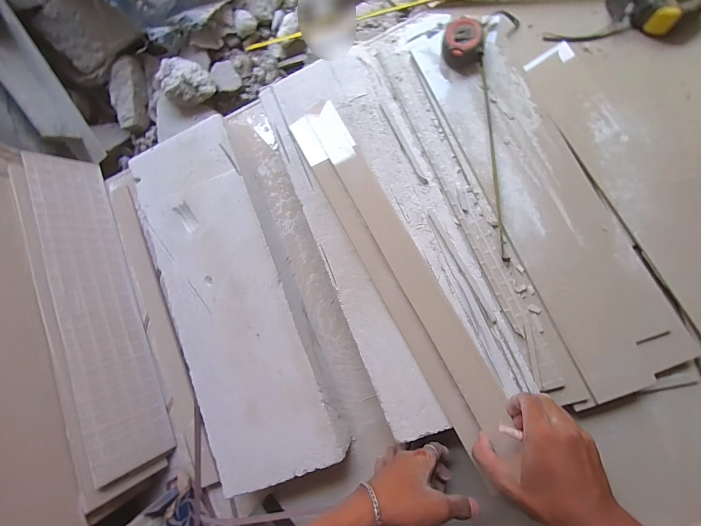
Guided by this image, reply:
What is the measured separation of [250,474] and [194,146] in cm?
53.9

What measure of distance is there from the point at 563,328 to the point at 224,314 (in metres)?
0.505

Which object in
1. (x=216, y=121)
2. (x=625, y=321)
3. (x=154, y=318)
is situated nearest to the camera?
(x=625, y=321)

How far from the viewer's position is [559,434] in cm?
30.6

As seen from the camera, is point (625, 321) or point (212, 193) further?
point (212, 193)

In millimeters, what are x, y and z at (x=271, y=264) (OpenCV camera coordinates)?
(-126, 2, 500)

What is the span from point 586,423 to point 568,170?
0.368 meters

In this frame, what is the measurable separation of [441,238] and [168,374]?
551mm

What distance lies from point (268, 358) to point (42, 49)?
2.480ft

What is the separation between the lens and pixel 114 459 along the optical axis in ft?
1.616

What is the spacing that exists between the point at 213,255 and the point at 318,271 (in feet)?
0.577

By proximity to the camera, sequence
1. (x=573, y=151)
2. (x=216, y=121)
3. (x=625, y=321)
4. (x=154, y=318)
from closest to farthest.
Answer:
1. (x=625, y=321)
2. (x=573, y=151)
3. (x=216, y=121)
4. (x=154, y=318)

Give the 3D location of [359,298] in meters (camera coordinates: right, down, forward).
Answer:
(0.014, 0.053, 0.462)

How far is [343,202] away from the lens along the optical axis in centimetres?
47.0

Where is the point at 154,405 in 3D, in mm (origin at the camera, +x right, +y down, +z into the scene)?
(-351, 255, 560)

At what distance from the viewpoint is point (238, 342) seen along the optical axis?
1.628 feet

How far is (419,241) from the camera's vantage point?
1.493 feet

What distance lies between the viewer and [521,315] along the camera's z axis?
0.435 meters

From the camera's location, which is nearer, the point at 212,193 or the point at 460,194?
the point at 460,194

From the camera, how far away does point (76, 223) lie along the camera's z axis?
0.584 meters

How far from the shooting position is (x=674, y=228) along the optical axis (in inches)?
16.80

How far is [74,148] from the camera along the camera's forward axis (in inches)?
29.79

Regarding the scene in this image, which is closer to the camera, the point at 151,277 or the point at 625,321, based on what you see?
the point at 625,321
